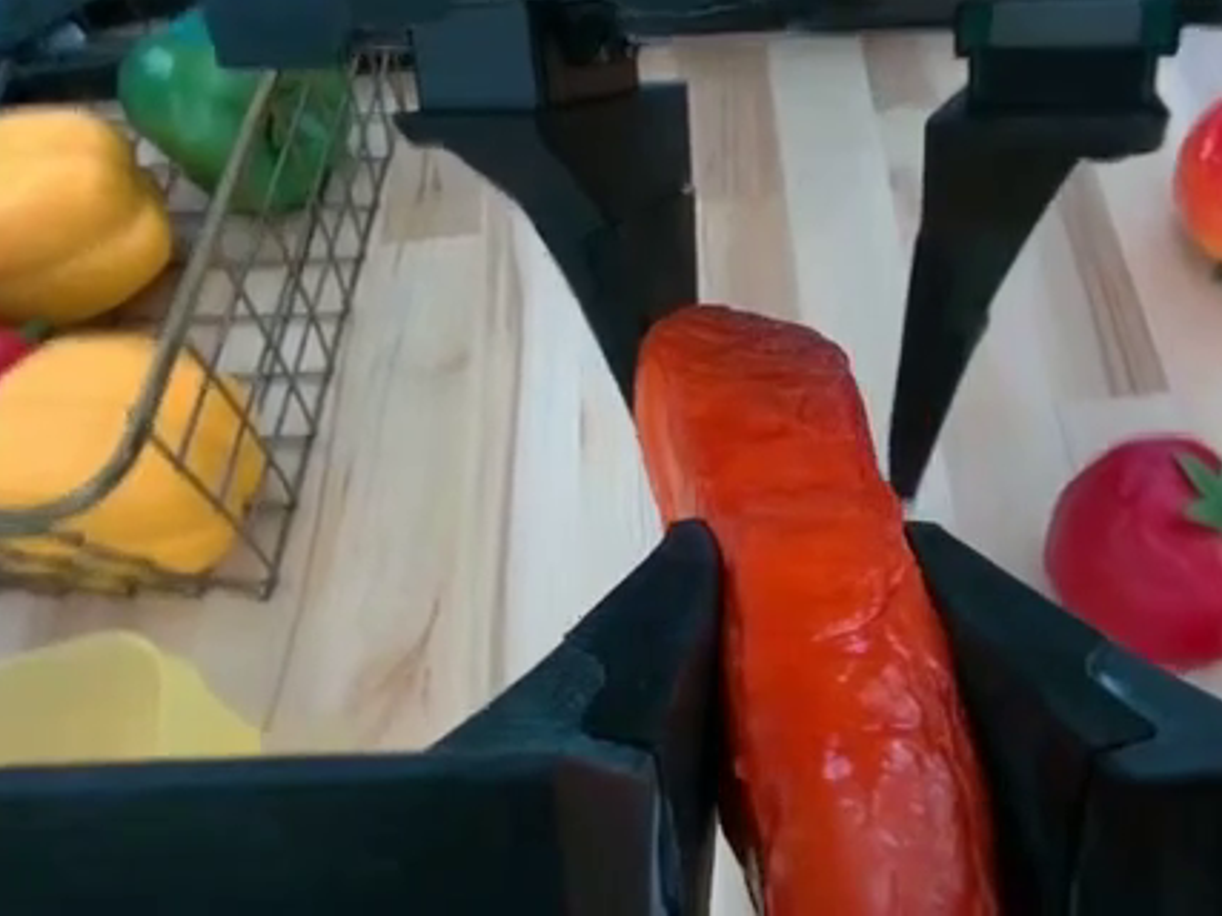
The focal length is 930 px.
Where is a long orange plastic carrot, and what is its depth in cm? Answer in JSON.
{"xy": [862, 820], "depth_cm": 7.5}
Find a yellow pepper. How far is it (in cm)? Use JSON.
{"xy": [35, 201], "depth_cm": 33.5}
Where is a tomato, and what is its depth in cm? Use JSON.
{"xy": [1171, 548], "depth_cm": 24.9}
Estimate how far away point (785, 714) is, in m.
0.081
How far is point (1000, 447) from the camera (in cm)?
33.3
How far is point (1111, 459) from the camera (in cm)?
27.3
